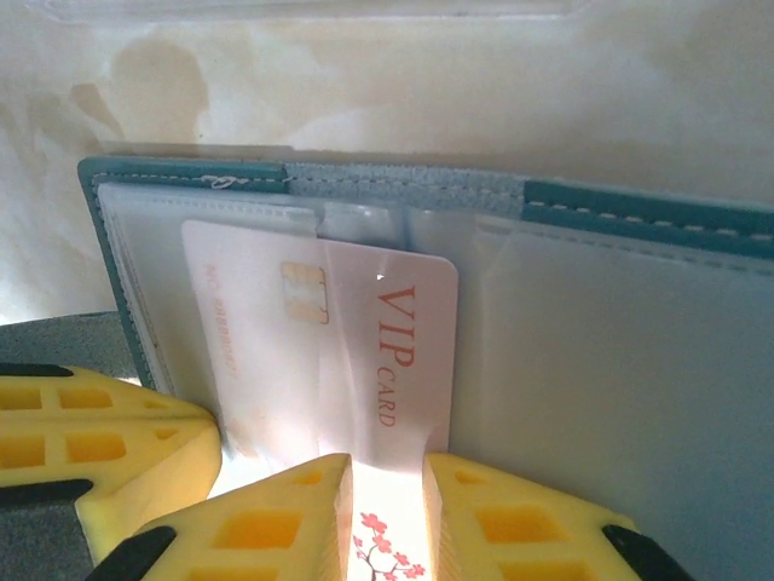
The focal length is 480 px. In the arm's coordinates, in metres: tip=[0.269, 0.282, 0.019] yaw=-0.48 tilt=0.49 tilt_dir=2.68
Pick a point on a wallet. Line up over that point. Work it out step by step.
Wallet: at (629, 212)
Going straight down, the gripper lands at: (393, 470)
Offset right in the picture ≈ 0.032 m
Offset up in the picture ≈ 0.056 m
Picture right, in the arm's axes = (cos(yaw), sin(yaw)) = (cos(-0.48), sin(-0.48)) = (0.887, -0.462)
Picture up, in the arm's axes = (-sin(yaw), cos(yaw)) = (0.462, 0.887)
Move = offset right · picture right + offset up · picture up = 0.032 · (0.887, -0.462) + 0.056 · (0.462, 0.887) = (0.054, 0.035) m
Goal = tip + move = (0.269, 0.282) + (0.054, 0.035) = (0.323, 0.317) m
Distance to move = √(0.054² + 0.035²) = 0.064 m
Lined up to begin with (within 0.02 m)? 0.064 ≥ 0.02, so no
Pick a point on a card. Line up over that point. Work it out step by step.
Card: at (352, 351)
Going straight down, the gripper lands at: (393, 470)
Offset right in the picture ≈ -0.009 m
Offset up in the picture ≈ 0.026 m
Picture right, in the arm's axes = (cos(yaw), sin(yaw)) = (cos(-0.48), sin(-0.48)) = (0.887, -0.462)
Picture up, in the arm's axes = (-sin(yaw), cos(yaw)) = (0.462, 0.887)
Move = offset right · picture right + offset up · picture up = -0.009 · (0.887, -0.462) + 0.026 · (0.462, 0.887) = (0.004, 0.027) m
Goal = tip + move = (0.269, 0.282) + (0.004, 0.027) = (0.273, 0.309) m
Distance to move = √(0.004² + 0.027²) = 0.027 m
Lined up to begin with (within 0.02 m)? 0.027 ≥ 0.02, so no
